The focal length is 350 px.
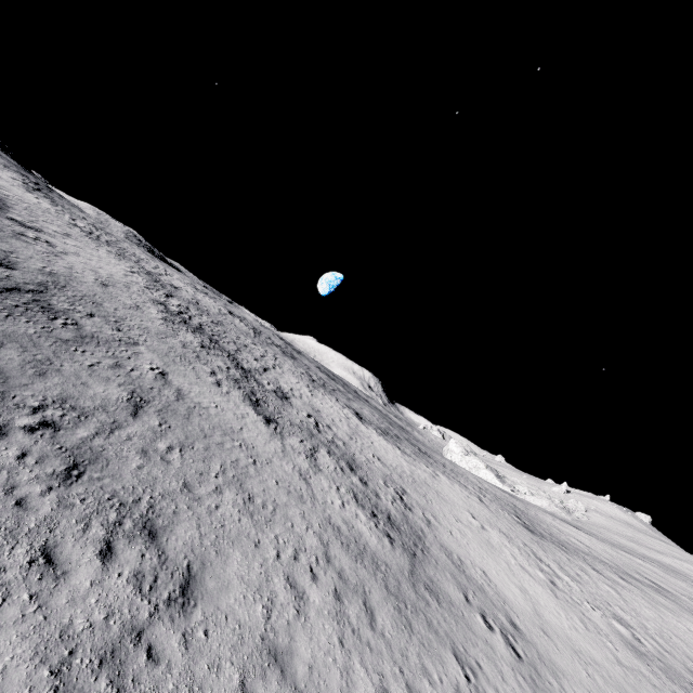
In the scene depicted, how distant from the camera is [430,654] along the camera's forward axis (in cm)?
1048

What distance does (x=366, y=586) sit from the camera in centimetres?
1163

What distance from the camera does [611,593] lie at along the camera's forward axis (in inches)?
968

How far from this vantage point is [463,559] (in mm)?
17953

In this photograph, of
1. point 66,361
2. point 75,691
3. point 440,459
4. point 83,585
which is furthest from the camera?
point 440,459

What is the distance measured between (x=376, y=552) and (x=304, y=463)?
544 centimetres

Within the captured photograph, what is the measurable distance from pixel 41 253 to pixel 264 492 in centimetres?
2183

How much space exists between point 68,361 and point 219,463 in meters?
6.80

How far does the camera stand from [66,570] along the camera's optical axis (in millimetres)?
6684

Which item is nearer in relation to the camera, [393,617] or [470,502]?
[393,617]

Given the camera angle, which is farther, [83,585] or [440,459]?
[440,459]

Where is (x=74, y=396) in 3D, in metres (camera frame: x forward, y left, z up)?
(11.30, 8.88, -1.64)

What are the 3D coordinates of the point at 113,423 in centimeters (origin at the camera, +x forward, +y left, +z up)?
(1129, 760, -252)

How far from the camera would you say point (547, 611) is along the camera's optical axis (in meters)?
17.5

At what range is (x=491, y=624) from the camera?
13.8m

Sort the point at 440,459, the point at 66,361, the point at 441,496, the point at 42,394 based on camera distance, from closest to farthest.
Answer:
the point at 42,394 < the point at 66,361 < the point at 441,496 < the point at 440,459

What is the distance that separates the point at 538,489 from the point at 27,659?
8773 cm

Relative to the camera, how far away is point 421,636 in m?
11.0

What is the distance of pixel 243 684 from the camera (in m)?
6.78

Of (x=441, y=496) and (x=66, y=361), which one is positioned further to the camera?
(x=441, y=496)

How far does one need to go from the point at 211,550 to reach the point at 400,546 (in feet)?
30.7

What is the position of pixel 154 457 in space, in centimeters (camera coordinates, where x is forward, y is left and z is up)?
(1109, 615, -355)

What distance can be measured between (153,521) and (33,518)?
249 cm
